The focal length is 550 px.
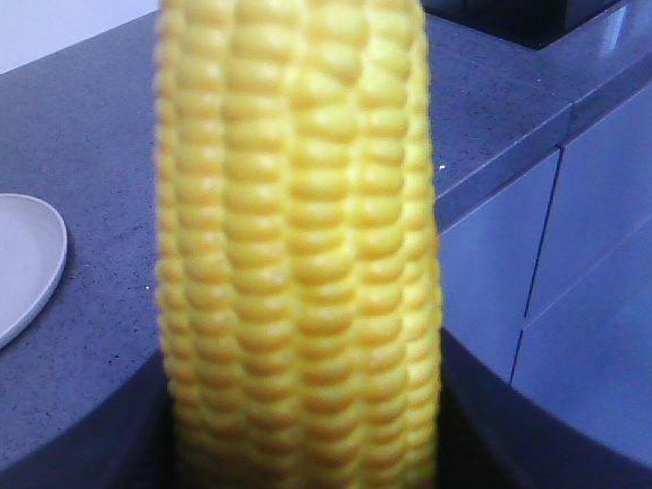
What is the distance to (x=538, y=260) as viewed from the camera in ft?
2.516

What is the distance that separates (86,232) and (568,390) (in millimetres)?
1102

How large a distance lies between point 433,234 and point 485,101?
0.559 metres

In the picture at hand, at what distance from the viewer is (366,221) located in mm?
77

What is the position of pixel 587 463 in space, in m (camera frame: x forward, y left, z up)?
(0.068, -0.030, -0.025)

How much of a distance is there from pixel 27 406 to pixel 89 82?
18.62 inches

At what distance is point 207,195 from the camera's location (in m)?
0.075

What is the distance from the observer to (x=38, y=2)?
2.451ft

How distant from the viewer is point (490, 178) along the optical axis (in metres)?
0.554

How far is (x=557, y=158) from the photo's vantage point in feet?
2.123

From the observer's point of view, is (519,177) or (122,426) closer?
(122,426)

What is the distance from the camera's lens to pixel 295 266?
7.6 cm

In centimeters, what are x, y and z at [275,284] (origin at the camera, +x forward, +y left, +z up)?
(7.6, 0.7, -0.5)

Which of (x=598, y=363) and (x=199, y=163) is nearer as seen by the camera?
(x=199, y=163)

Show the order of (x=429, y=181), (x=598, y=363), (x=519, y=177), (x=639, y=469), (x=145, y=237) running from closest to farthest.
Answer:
(x=639, y=469), (x=429, y=181), (x=145, y=237), (x=519, y=177), (x=598, y=363)

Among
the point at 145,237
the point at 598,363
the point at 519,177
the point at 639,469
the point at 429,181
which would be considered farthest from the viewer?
the point at 598,363

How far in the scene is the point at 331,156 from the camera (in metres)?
0.073

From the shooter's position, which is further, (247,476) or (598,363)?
(598,363)

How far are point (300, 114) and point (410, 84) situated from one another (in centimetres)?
1.9

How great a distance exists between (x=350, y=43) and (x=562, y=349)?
3.658 feet

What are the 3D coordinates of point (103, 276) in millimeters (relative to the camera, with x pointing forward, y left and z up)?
(471, 191, -27)

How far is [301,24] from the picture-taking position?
69 mm

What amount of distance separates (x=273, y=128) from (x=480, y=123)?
1.788 ft
